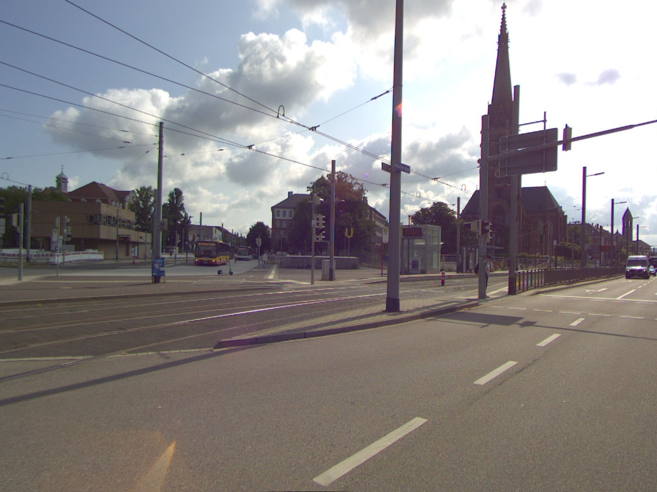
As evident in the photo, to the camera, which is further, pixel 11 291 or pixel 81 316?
pixel 11 291

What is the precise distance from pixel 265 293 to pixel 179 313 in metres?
5.62

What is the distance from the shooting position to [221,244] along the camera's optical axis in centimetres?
4533

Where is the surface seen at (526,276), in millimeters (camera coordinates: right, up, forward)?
(9429, -1422, 19750)

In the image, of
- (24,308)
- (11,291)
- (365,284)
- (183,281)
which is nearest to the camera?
(24,308)

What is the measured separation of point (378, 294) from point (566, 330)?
8.18 m

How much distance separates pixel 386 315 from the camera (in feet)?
31.0

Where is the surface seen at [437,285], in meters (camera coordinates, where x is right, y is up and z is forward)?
(5.72, -2.00, 21.57)

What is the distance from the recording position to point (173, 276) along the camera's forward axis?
20173 millimetres

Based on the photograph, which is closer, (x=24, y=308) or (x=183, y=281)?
(x=24, y=308)

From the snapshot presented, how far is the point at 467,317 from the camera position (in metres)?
10.1

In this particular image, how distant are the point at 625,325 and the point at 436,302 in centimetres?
451

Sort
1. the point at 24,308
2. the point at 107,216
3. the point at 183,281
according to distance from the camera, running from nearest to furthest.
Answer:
the point at 24,308
the point at 183,281
the point at 107,216

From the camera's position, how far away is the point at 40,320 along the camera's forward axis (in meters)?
8.24

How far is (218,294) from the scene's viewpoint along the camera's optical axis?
46.9 ft

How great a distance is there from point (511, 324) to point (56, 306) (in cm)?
1111

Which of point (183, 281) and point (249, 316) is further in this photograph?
point (183, 281)

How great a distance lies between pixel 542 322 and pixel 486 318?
3.82 ft

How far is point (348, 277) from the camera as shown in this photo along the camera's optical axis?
2491 cm

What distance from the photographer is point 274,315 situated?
394 inches

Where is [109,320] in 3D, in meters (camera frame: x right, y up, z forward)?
(-4.78, -1.56, 8.58)

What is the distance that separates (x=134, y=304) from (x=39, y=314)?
234 centimetres

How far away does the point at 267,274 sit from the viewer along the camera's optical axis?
23380 mm
